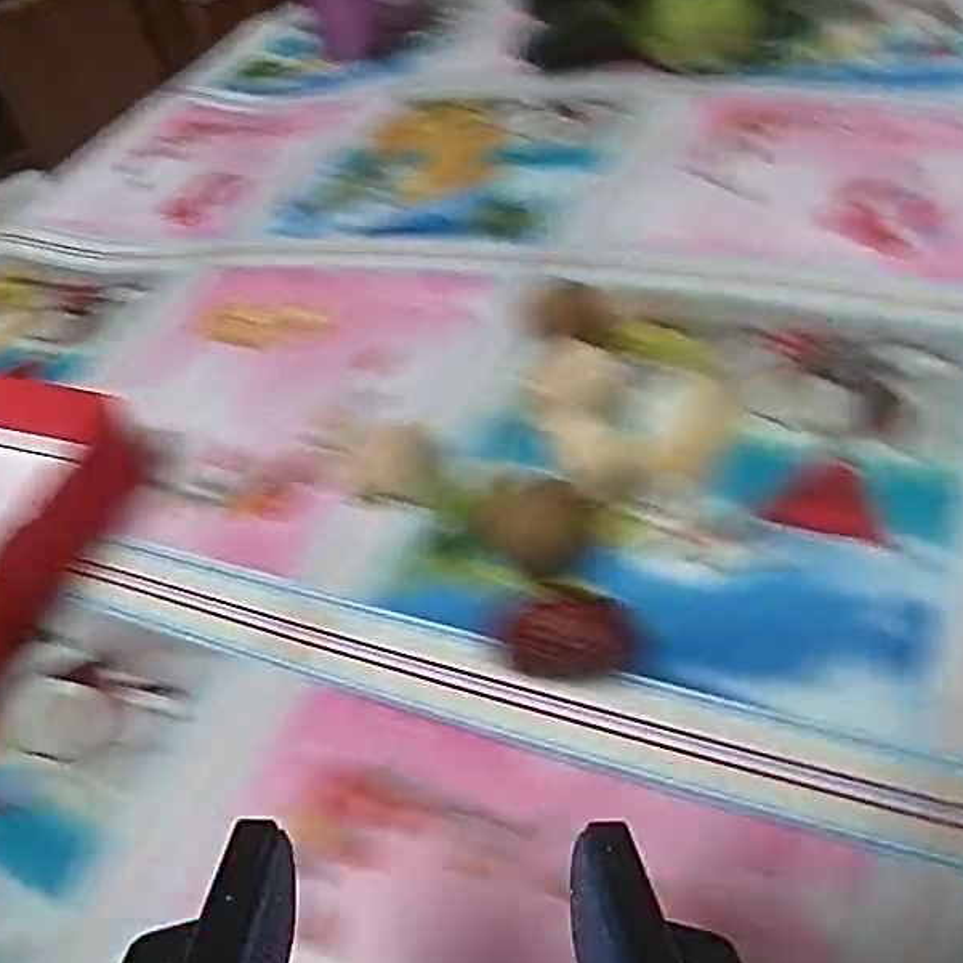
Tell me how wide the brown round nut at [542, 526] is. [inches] ~1.0 in
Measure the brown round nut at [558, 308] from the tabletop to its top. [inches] ~0.8 in
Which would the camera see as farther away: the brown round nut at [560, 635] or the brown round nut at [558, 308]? The brown round nut at [558, 308]
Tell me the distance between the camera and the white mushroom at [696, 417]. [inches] ~9.2 in
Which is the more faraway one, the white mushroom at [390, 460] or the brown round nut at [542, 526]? The white mushroom
